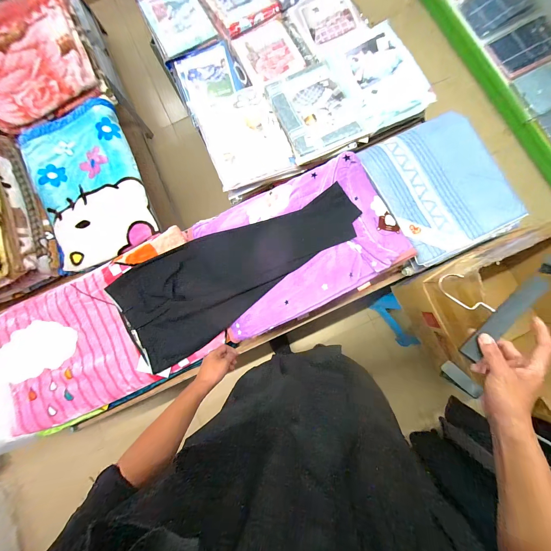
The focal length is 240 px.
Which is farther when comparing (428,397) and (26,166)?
(428,397)

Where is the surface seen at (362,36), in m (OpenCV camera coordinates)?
(0.391, -1.068, 1.076)

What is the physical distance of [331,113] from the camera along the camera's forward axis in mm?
997

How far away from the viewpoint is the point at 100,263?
1072 millimetres

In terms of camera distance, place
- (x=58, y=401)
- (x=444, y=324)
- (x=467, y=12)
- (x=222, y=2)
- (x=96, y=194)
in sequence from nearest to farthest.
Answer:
(x=444, y=324) → (x=58, y=401) → (x=96, y=194) → (x=222, y=2) → (x=467, y=12)

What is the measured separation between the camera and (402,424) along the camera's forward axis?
148.8 cm

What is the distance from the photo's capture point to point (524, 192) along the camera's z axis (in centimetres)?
164.3

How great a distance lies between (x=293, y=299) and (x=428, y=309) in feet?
1.565

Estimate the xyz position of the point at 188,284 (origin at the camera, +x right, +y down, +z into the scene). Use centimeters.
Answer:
(-35.2, 3.6, 96.9)

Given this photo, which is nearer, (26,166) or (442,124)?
(442,124)

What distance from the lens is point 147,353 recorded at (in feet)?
3.030

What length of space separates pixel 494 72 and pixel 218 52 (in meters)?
1.738

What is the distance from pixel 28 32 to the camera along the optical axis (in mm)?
1208

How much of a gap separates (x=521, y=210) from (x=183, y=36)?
1.692m

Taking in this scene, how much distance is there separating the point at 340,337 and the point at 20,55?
2.222 metres

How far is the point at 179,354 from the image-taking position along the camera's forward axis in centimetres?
93.9

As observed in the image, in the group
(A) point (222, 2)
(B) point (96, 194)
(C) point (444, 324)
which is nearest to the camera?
(C) point (444, 324)

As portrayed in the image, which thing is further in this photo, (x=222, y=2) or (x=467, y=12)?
(x=467, y=12)

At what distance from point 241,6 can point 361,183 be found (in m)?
1.146

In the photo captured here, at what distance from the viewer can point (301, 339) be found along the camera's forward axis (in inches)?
59.10

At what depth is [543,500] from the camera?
309 mm

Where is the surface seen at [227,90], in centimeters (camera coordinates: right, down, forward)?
(-22.6, -87.6, 113.6)

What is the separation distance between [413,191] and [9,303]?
1882 millimetres
